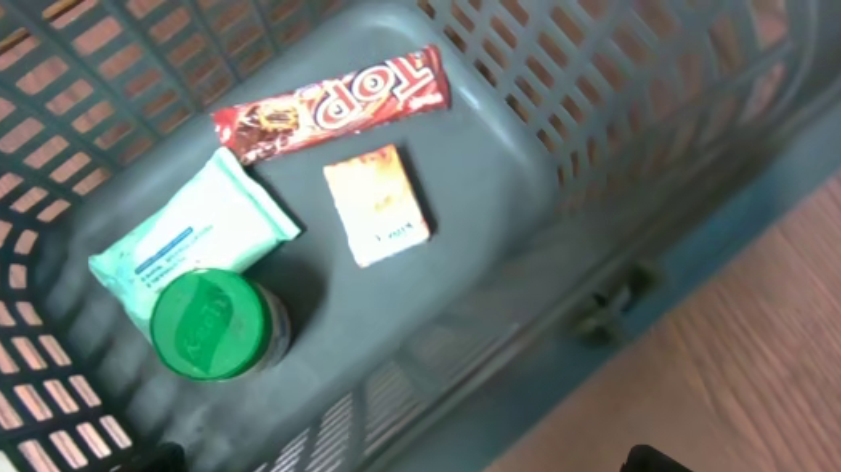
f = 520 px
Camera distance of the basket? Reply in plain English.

The depth is 0.298 metres.

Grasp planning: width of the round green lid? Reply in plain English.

That'd be about 0.068 metres.

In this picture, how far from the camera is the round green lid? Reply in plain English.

Approximately 0.301 metres.

